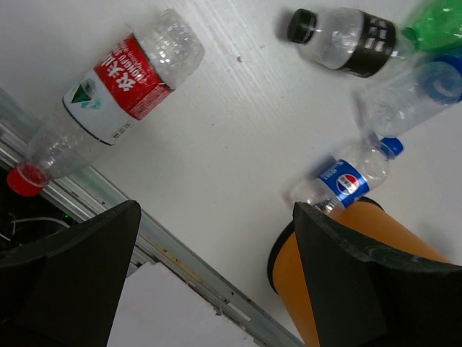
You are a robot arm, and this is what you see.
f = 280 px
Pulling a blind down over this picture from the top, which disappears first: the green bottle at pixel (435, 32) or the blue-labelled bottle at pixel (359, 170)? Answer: the green bottle
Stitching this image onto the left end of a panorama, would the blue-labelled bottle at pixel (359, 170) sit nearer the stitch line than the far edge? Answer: yes
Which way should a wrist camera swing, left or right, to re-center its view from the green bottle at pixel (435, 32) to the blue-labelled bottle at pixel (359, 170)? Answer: left
